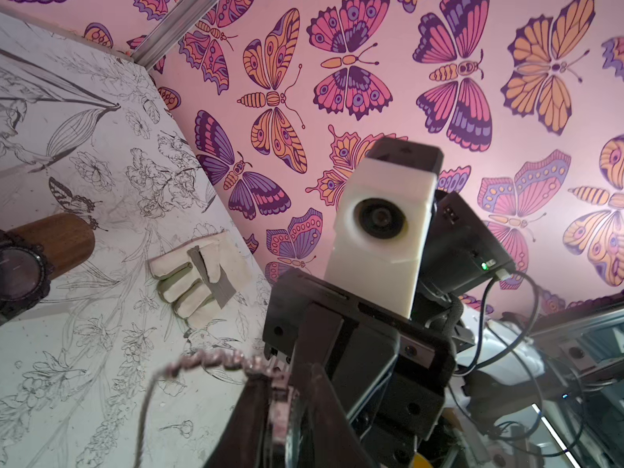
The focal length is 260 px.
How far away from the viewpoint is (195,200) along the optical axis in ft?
1.877

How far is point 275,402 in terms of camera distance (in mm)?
81

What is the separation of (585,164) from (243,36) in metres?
0.757

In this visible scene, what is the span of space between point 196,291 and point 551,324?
0.768 m

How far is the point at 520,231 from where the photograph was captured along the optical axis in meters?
0.617

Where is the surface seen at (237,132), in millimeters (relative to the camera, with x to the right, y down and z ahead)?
(-193, -243, 653)

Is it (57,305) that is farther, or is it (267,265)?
(267,265)

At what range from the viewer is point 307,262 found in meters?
0.726

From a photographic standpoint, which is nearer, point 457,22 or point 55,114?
point 55,114

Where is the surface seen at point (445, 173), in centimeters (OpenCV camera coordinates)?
(29.2, -12.6, 60.6)

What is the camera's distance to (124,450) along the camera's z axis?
0.903 feet

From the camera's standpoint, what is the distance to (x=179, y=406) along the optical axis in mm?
351

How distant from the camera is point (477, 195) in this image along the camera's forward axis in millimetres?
610

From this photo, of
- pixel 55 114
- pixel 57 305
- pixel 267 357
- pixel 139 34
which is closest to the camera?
pixel 267 357

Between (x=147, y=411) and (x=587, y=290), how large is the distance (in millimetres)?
865

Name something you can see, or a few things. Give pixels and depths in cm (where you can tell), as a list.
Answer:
- cream glove (196, 280): 46.0 cm
- blurred pink watch (211, 358)
- wooden stand (62, 238): 22.5 cm
- black watch (11, 275): 17.5 cm
- worktop (50, 384): 24.0 cm

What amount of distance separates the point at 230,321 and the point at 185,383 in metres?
0.147

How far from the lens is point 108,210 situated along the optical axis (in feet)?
1.212
